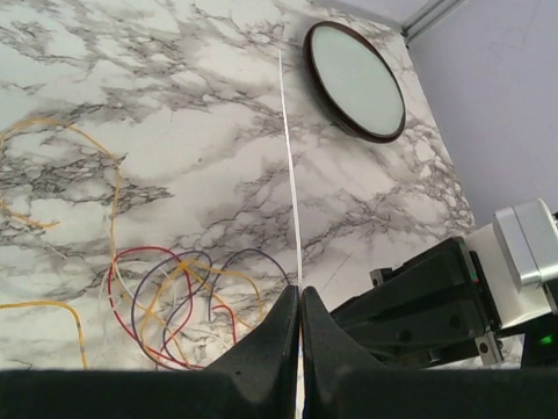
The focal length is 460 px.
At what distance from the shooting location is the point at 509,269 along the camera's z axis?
23.4 centimetres

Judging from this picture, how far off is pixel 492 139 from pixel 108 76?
26.56 inches

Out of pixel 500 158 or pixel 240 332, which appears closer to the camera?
pixel 240 332

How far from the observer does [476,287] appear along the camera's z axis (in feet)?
0.851

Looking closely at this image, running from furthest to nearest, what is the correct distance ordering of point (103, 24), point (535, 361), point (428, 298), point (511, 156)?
point (511, 156) → point (103, 24) → point (535, 361) → point (428, 298)

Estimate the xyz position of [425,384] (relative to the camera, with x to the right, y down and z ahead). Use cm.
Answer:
(1.1, 1.3, 3.2)

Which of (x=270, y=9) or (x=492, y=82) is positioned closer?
(x=270, y=9)

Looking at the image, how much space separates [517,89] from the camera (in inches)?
31.21

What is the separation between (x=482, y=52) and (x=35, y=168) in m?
0.781

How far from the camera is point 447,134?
90.1cm

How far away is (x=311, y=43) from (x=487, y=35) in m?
0.400

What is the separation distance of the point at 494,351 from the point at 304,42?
1.656 feet

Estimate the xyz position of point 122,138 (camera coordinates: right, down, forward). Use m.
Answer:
(-0.149, -0.067, 0.447)

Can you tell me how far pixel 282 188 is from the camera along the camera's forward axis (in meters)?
0.545

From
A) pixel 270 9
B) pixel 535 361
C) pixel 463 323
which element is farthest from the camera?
pixel 270 9

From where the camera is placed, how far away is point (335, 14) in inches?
30.45

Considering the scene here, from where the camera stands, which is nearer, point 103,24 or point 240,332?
point 240,332

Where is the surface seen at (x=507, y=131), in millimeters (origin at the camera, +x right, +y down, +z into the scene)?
(416, -142, 809)

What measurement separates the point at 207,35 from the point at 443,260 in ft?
1.405

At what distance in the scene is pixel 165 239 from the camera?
17.03 inches

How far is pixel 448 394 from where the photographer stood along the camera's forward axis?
1.24 inches

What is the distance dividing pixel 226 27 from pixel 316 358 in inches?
22.70

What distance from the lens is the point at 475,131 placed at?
0.857 m
